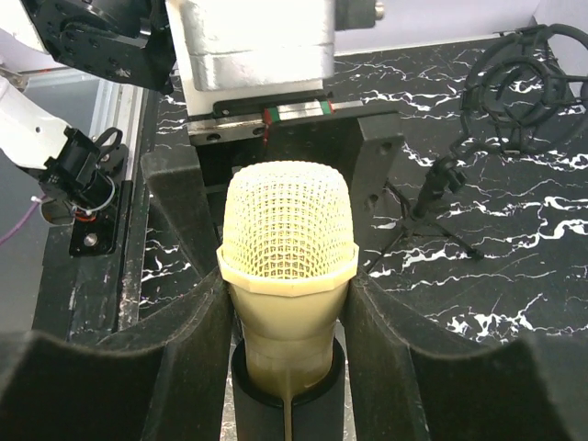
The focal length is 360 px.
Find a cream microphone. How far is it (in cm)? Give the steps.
Location: (288, 252)
Endpoints: (234, 305), (347, 285)
Size in the image = √((347 - 234)² + (305 - 285)²) = 115 px
Real size ≈ 3.9 cm
Depth = focal length · real size / size in the image = 360 · 3.9 / 115 = 12.2 cm
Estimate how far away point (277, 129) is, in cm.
15.0
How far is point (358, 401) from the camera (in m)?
0.109
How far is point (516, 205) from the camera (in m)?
0.518
